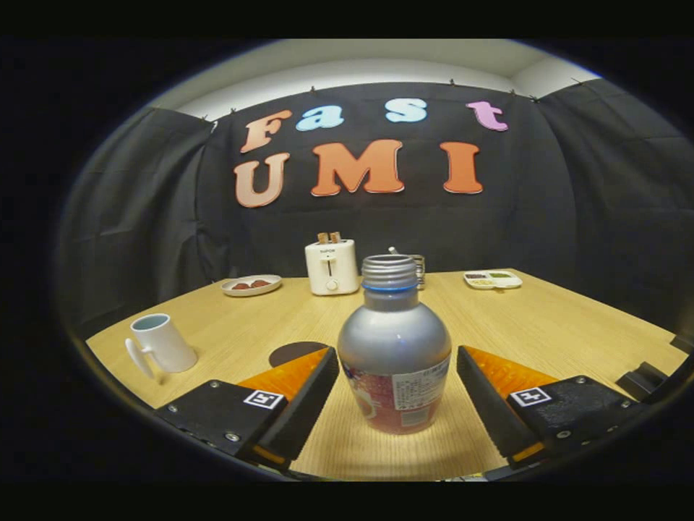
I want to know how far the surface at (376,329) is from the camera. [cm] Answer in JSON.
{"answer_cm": 12.2}

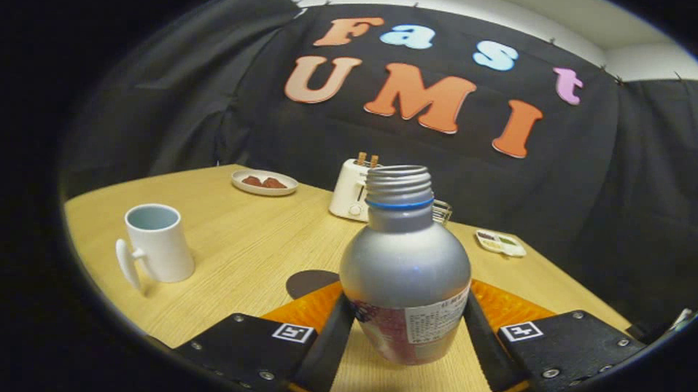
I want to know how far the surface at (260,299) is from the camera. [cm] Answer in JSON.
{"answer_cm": 25.6}

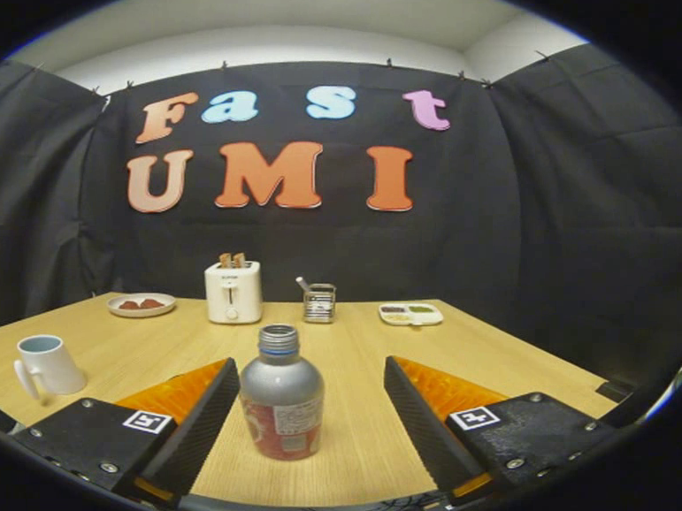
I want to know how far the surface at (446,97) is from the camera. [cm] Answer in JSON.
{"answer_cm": 87.8}

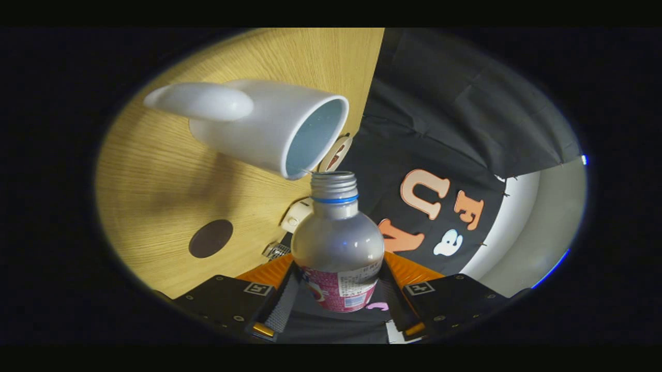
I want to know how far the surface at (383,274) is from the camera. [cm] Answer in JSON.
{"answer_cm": 11.1}

